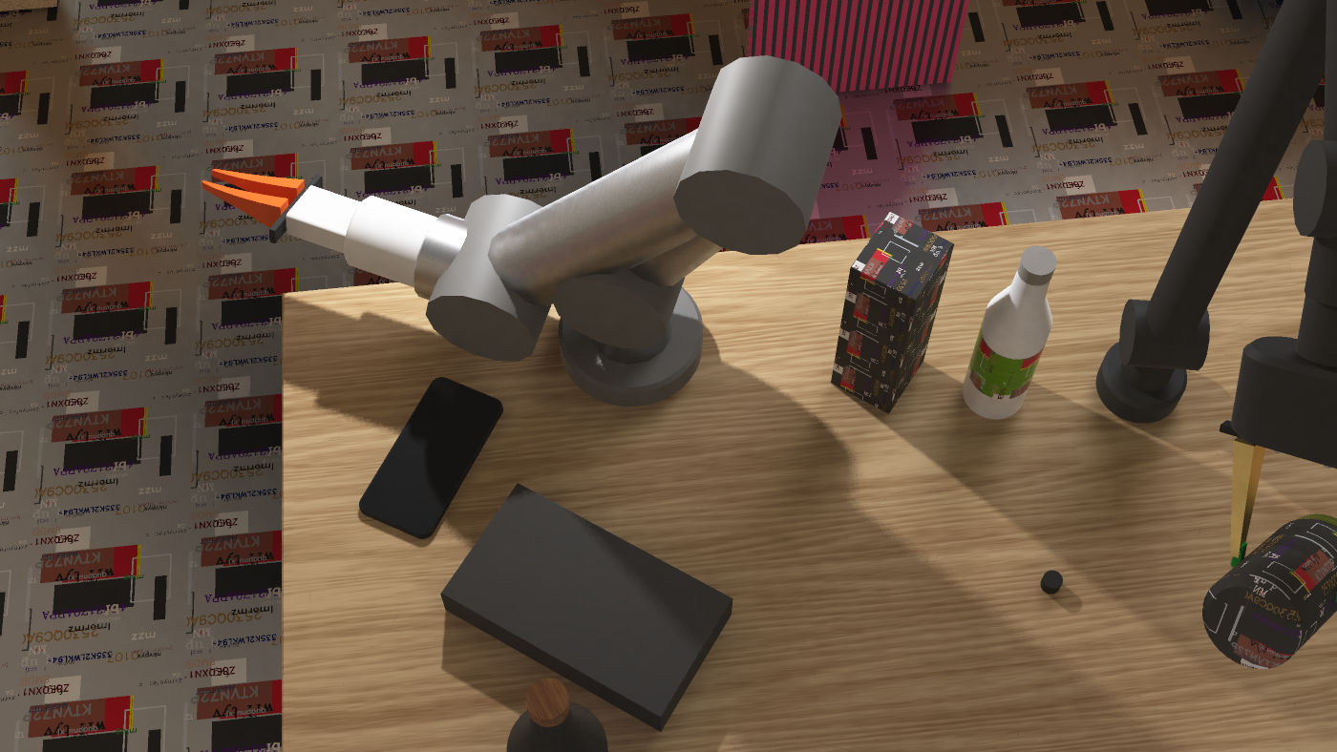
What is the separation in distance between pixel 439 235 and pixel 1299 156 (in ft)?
6.316

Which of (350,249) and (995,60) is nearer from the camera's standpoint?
(350,249)

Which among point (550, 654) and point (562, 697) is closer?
point (562, 697)

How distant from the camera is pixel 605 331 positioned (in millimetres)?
1520

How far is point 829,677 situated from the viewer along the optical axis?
148.1 centimetres

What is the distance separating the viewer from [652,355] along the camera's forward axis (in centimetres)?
159.8

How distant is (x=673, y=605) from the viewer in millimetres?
1472

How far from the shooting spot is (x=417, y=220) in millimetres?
1555

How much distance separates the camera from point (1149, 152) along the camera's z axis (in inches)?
115.32

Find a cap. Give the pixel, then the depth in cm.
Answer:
(1051, 582), 151.1 cm

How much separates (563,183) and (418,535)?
1439mm

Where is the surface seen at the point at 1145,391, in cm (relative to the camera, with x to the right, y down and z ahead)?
(45.1, 1.5, 158.3)

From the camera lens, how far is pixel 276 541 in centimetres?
256.4

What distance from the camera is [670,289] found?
4.862ft

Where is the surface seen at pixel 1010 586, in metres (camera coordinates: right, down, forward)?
(0.312, 0.192, 1.524)

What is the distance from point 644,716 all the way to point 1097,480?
48.6 cm

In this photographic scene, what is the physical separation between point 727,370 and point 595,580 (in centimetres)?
27.0

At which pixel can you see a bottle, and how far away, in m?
(1011,339), 1.486 m

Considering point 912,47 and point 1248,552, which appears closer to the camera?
point 1248,552
